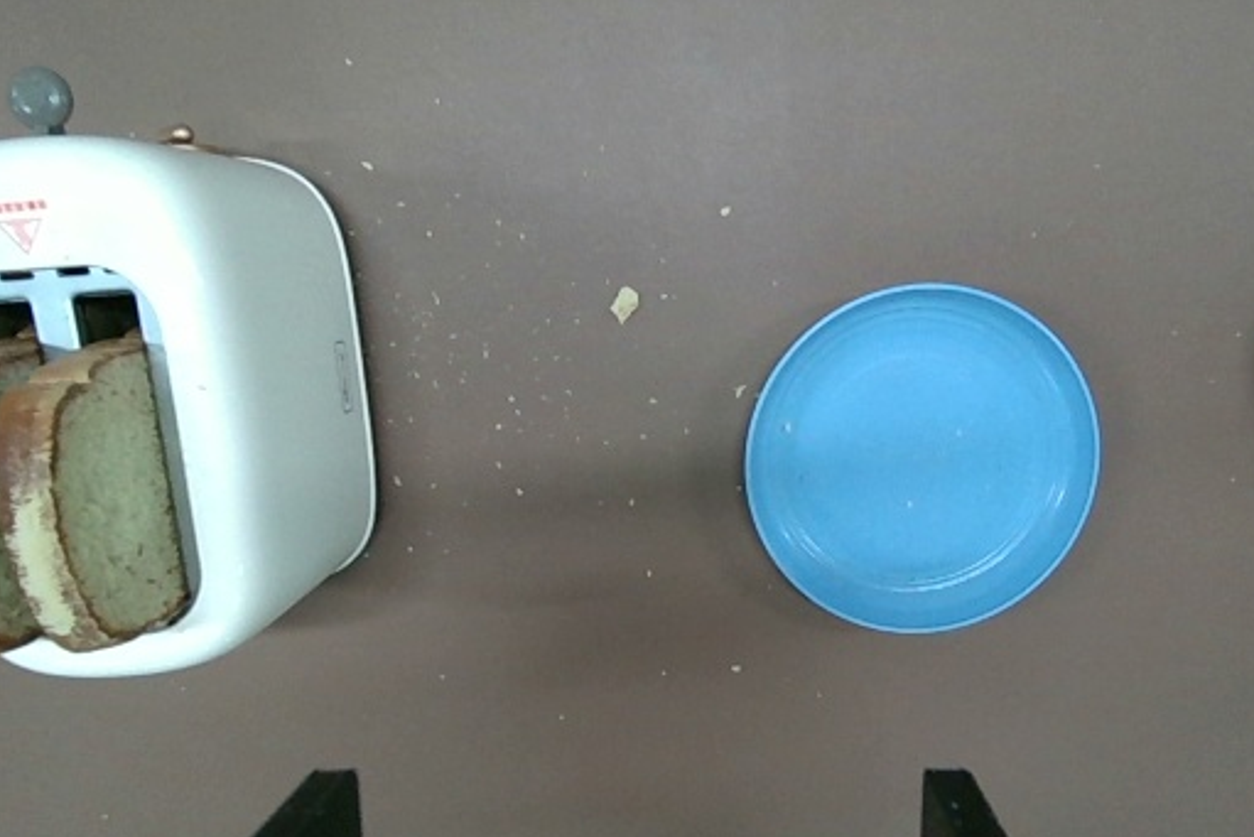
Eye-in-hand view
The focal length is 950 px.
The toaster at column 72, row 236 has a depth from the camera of 364 millimetres.
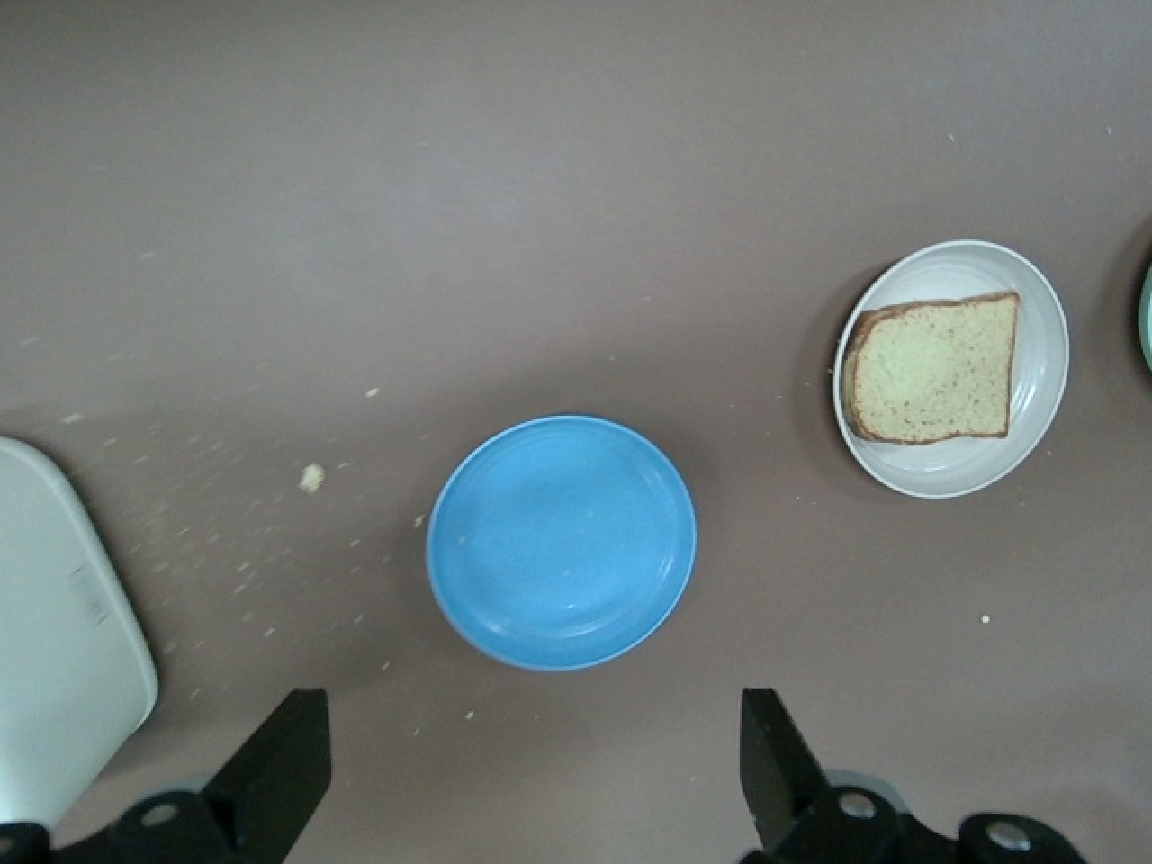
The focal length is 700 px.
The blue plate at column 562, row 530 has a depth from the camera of 531 millimetres.
